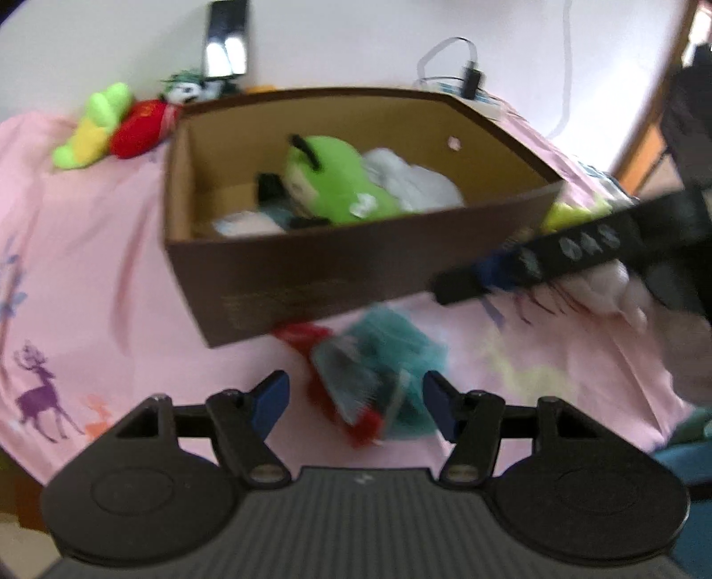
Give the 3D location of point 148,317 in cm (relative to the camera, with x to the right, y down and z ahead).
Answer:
(-18.3, 1.7, 23.2)

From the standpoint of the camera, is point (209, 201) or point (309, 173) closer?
point (309, 173)

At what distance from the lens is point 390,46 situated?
551 mm

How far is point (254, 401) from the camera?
10.4 cm

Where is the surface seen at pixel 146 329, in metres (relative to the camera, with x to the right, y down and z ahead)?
(-0.180, 0.027, 0.225)

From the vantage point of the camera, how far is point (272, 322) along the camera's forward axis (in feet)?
0.744

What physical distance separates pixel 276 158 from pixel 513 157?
255 mm

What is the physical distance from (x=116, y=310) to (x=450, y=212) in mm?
289

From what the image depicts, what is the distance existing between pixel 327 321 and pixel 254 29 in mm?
562

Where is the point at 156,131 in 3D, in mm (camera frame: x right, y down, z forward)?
(-320, -248, 378)

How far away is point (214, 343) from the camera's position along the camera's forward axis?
222 mm

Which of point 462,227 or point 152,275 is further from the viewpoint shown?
point 152,275

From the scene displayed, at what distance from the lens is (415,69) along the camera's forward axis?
2.007 ft

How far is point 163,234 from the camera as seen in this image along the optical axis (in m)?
0.143

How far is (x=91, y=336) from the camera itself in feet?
0.727

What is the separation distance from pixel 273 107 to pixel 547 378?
365 millimetres

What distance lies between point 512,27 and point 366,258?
0.815m

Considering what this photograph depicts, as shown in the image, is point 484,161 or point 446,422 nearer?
point 446,422

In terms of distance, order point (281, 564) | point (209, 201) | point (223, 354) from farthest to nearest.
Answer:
point (209, 201)
point (223, 354)
point (281, 564)

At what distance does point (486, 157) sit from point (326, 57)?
43.2cm

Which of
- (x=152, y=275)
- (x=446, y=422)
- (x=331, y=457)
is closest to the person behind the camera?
(x=446, y=422)

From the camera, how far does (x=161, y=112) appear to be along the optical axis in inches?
14.99

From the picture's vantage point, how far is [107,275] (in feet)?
0.827
